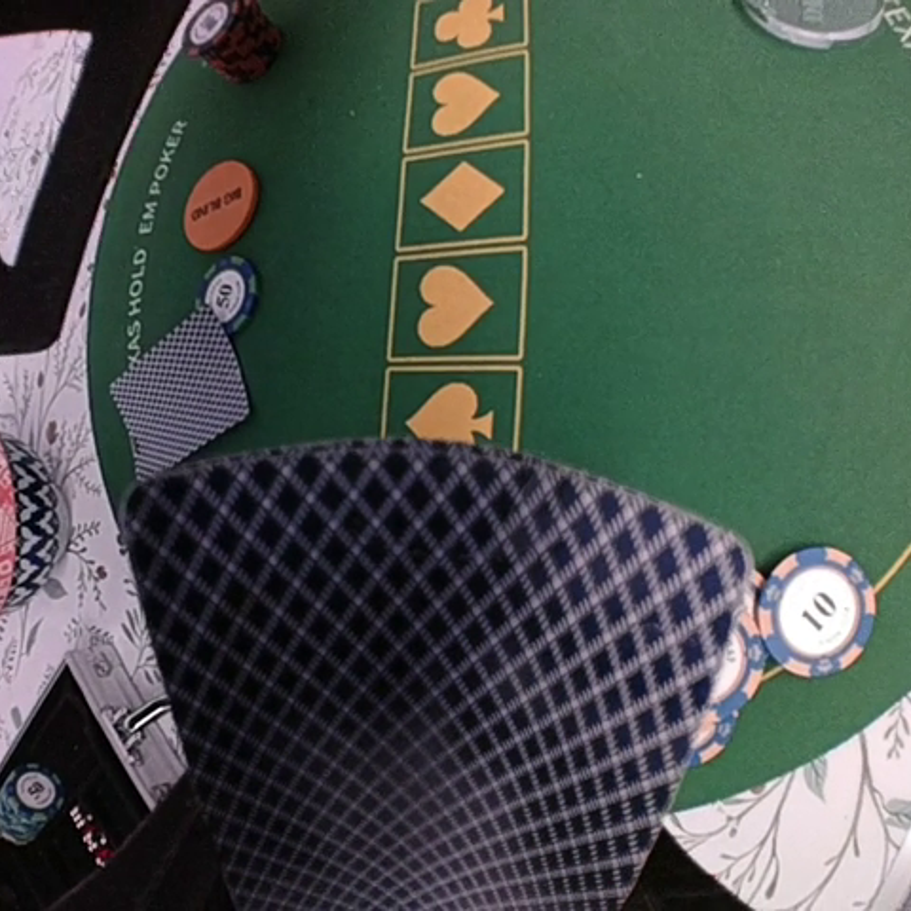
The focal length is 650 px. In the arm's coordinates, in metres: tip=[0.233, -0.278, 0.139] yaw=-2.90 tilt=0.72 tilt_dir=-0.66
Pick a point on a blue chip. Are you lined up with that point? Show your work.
Blue chip: pixel (230, 283)
Spot straight below the gripper: (403, 773)
Gap right in the picture: about -0.159 m
Gap up in the picture: about 0.148 m
Picture right, in the arm's axes = (cos(yaw), sin(yaw)) = (cos(-2.90), sin(-2.90)) = (-0.971, -0.239)
Picture up, in the arm's axes = (-sin(yaw), cos(yaw)) = (0.239, -0.971)
Move = gap right * picture right + gap up * picture up = -0.159 * (-0.971, -0.239) + 0.148 * (0.239, -0.971) = (0.190, -0.106) m
New position = tip + move = (0.233, -0.278) + (0.190, -0.106) = (0.423, -0.384) m
Distance to move = sqrt(0.190^2 + (-0.106)^2) = 0.218 m
Lined up (within 0.02 m)? 0.218 >= 0.02, so no
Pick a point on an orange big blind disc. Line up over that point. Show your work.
Orange big blind disc: pixel (223, 204)
Spot straight below the gripper: (403, 773)
Gap right in the picture: about -0.168 m
Gap up in the picture: about 0.193 m
Picture right, in the arm's axes = (cos(yaw), sin(yaw)) = (cos(-2.90), sin(-2.90)) = (-0.971, -0.239)
Picture up, in the arm's axes = (-sin(yaw), cos(yaw)) = (0.239, -0.971)
Move = gap right * picture right + gap up * picture up = -0.168 * (-0.971, -0.239) + 0.193 * (0.239, -0.971) = (0.209, -0.147) m
New position = tip + move = (0.233, -0.278) + (0.209, -0.147) = (0.442, -0.425) m
Distance to move = sqrt(0.209^2 + (-0.147)^2) = 0.256 m
Lined up to begin with (within 0.02 m)? 0.256 >= 0.02, so no
